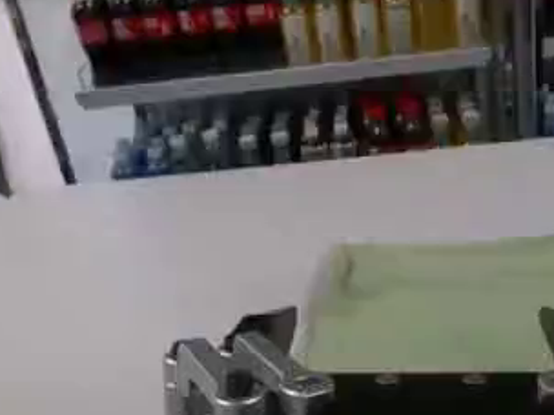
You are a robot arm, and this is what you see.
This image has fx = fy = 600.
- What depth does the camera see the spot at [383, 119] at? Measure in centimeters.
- 131.5 centimeters
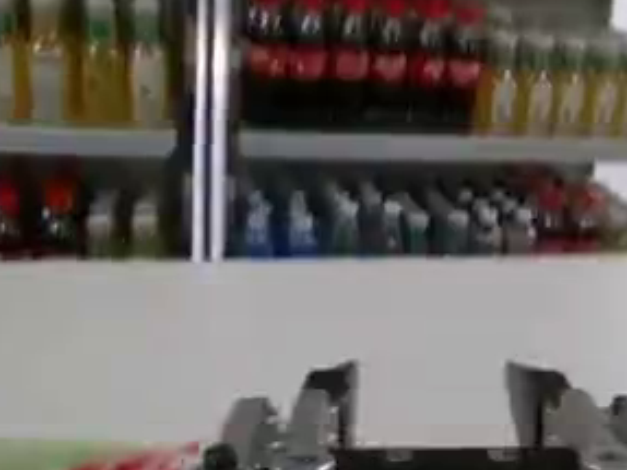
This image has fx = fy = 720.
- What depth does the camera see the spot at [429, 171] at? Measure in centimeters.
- 155.4 centimeters
